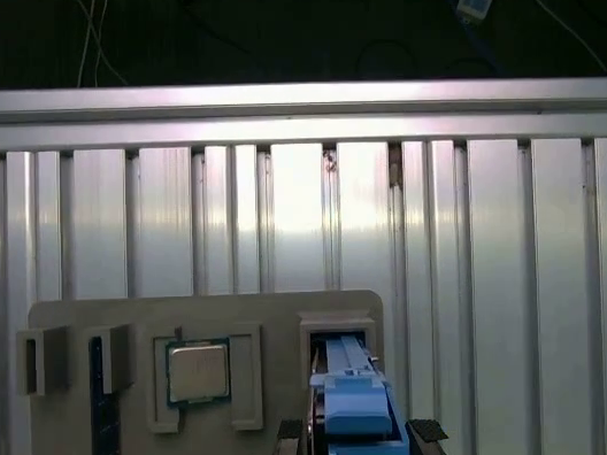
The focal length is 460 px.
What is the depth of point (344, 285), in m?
0.275
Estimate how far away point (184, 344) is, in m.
0.256
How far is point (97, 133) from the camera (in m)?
0.274
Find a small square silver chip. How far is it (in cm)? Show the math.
Pixel: (198, 365)
Opposite edges: (169, 374), (227, 371)
Size in the image = √((227 - 169)² + (374 - 371)²) = 58 px
Physical size ≈ 3.1 cm
Distance from the camera = focal length × physical size / size in the image = 460 × 3.1 / 58 = 24.6 cm
